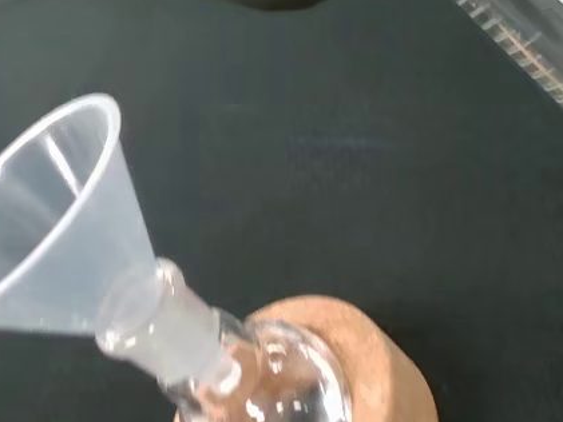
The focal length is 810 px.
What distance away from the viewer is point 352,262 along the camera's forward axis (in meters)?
0.302

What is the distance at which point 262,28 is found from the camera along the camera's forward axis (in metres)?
0.444

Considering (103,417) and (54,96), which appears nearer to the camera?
(103,417)

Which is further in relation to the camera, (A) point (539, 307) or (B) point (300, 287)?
(B) point (300, 287)

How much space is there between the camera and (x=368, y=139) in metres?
0.339

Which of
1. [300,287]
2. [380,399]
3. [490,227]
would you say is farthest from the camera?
[300,287]

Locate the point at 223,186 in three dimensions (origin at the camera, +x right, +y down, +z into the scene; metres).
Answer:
(-0.027, -0.011, 0.378)

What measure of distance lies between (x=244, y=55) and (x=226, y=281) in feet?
0.501

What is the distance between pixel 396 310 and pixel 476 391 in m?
0.045

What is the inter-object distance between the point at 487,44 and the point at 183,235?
0.154 meters

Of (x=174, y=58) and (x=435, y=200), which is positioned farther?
(x=174, y=58)

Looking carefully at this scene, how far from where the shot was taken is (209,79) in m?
0.445

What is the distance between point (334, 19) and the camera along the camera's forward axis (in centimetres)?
40.9

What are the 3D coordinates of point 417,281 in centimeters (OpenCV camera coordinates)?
(4.7, 2.4, 27.8)

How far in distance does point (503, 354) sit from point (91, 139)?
0.444ft

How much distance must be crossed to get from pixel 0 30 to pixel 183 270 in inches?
16.53

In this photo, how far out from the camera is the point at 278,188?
1.158 feet

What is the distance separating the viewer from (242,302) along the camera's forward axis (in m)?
0.322

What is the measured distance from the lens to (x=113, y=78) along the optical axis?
514mm

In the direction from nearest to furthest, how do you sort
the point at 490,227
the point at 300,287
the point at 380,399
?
the point at 380,399, the point at 490,227, the point at 300,287

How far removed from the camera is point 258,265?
0.330m

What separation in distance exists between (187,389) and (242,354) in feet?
0.056

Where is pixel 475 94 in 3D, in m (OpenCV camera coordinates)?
(0.075, -0.045, 0.319)
